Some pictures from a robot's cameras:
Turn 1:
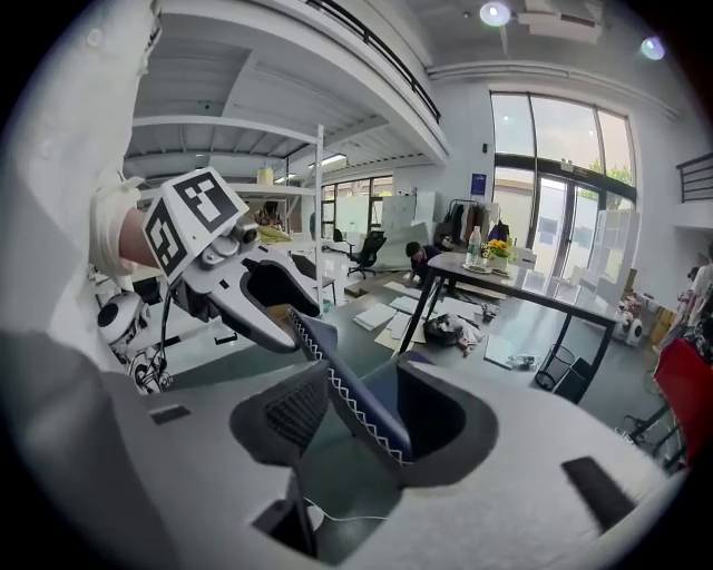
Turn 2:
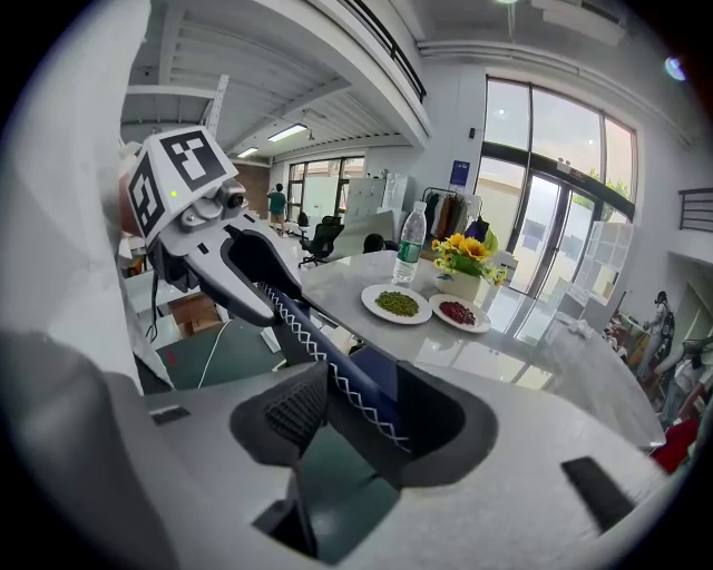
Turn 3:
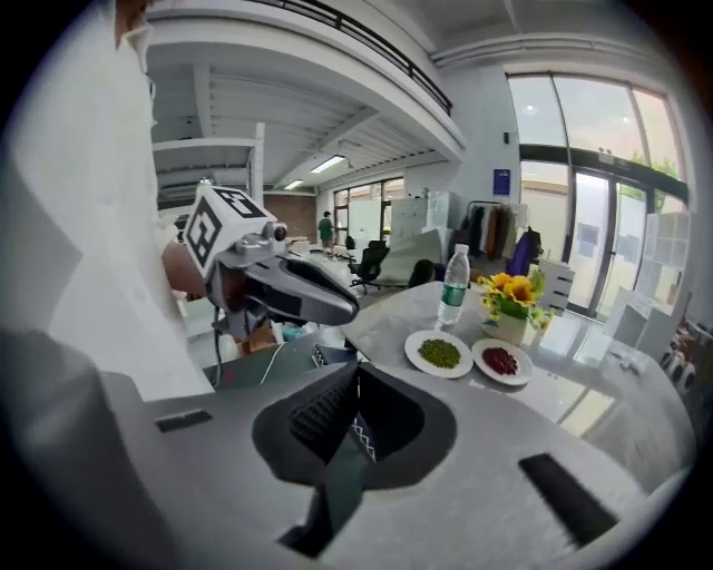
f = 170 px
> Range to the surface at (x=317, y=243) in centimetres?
615 cm
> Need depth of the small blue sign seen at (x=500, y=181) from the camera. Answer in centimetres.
218 cm
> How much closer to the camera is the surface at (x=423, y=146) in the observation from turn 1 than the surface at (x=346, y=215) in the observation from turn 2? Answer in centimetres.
123 cm
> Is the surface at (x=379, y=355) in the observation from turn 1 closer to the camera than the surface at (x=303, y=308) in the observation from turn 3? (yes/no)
no
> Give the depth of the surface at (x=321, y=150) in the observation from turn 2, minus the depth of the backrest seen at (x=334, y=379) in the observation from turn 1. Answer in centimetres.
391 cm
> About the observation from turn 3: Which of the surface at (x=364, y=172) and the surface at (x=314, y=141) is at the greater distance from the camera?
the surface at (x=364, y=172)
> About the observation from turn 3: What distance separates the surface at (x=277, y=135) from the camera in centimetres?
225 cm
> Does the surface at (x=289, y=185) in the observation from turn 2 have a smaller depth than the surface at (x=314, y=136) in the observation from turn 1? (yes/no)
no
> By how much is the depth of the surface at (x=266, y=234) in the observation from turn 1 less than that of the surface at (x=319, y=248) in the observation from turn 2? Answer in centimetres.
164 cm
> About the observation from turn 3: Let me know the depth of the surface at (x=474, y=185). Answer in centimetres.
256 cm
